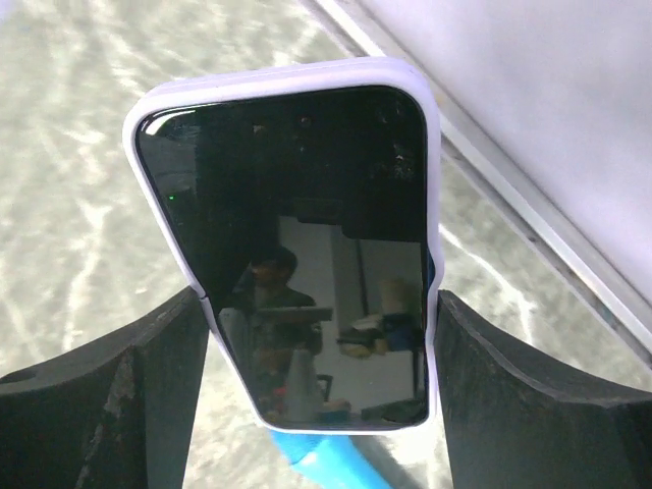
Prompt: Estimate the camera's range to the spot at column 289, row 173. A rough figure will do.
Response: It's about 0.11 m away.

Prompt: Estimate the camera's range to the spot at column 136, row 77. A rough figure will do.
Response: It's about 0.38 m away.

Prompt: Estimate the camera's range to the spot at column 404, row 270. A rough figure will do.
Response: It's about 0.12 m away.

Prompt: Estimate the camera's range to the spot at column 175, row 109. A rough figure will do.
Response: It's about 0.10 m away.

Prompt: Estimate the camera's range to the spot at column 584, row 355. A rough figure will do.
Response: It's about 0.32 m away.

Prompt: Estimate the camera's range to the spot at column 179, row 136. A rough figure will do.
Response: It's about 0.10 m away.

